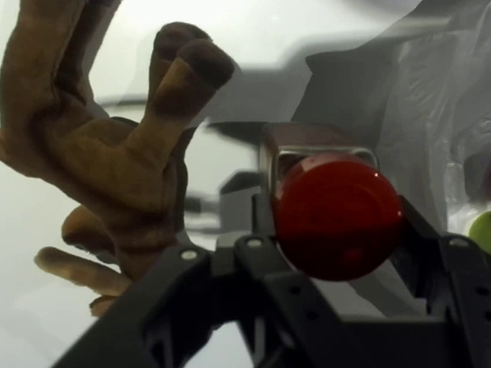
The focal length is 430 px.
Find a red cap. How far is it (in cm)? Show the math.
Position in the image: (339, 215)
Endpoints: (275, 216), (402, 216)
Size in the image = 402 - 275 = 127 px
Physical size ≈ 4.4 cm
Depth = focal length * physical size / size in the image = 430 * 4.4 / 127 = 14.9 cm
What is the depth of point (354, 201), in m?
0.148
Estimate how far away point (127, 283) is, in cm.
25.7
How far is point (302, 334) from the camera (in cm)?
8.2
